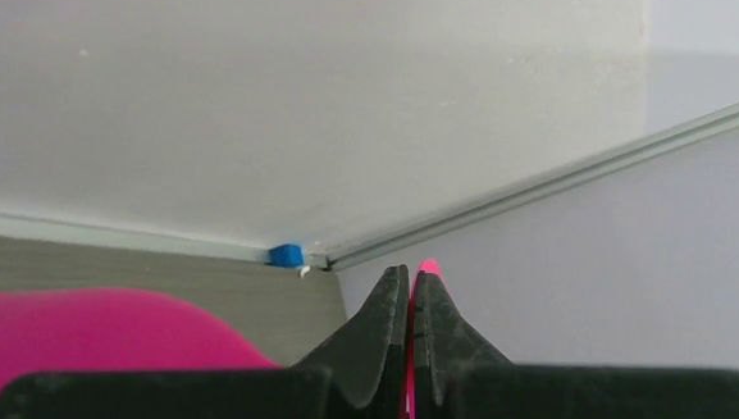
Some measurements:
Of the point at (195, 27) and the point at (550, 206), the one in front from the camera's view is the point at (195, 27).
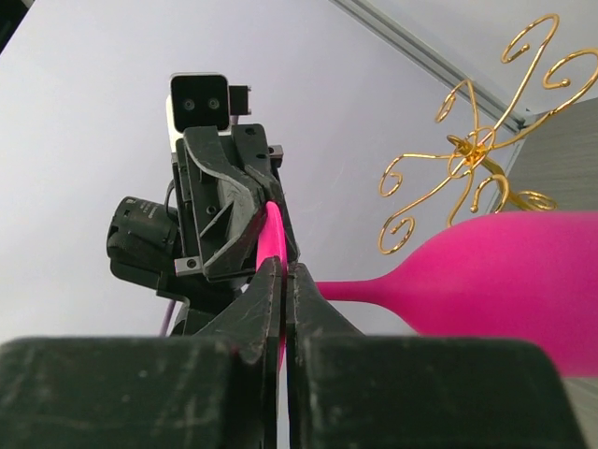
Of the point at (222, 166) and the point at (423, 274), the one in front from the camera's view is the point at (423, 274).
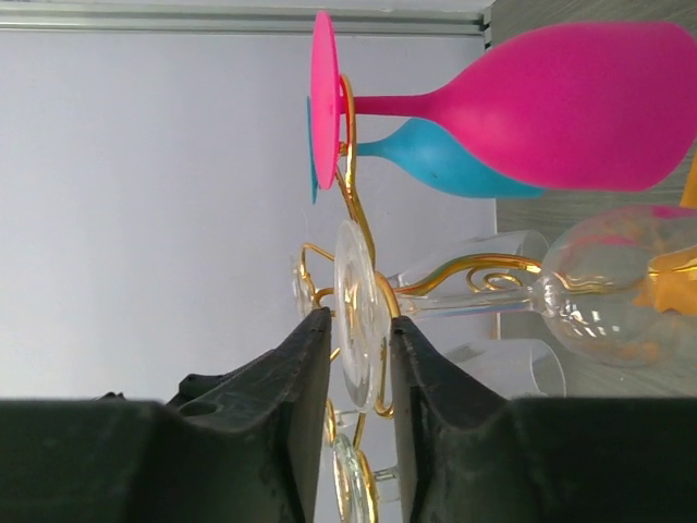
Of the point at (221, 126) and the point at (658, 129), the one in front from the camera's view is the point at (658, 129).
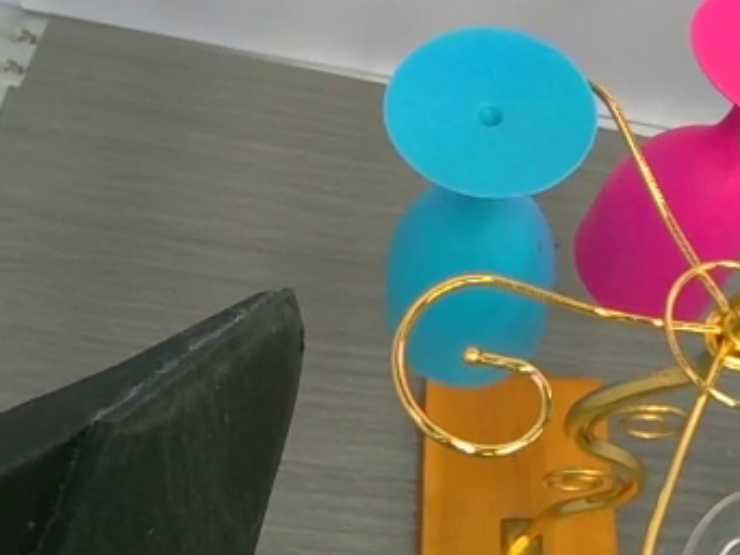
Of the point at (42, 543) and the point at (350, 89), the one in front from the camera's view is the point at (42, 543).
